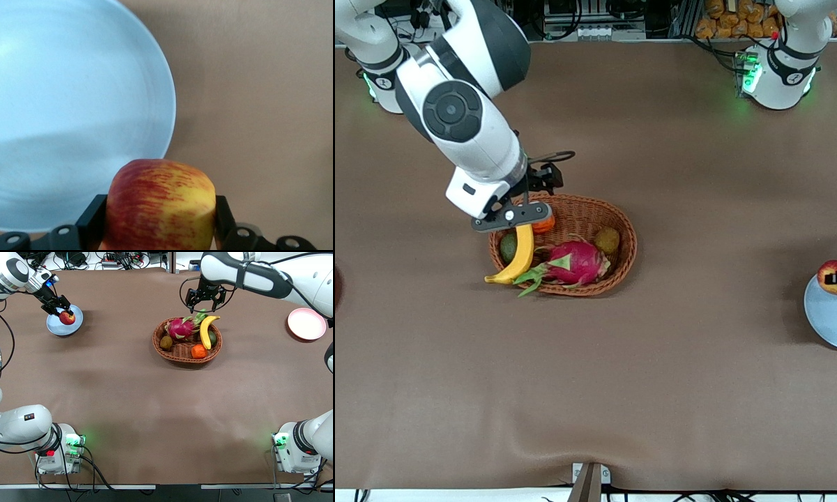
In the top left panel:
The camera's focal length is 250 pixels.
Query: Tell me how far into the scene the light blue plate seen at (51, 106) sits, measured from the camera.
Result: 0.207 m.
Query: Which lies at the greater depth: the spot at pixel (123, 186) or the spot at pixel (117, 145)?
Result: the spot at pixel (117, 145)
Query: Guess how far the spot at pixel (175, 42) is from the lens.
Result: Its depth is about 0.231 m.
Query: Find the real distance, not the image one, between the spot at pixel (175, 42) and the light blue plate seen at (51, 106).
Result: Roughly 0.121 m in a straight line.
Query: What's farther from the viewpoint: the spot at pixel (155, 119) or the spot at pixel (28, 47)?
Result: Farther: the spot at pixel (155, 119)
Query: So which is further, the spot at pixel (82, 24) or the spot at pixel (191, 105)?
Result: The spot at pixel (191, 105) is further.
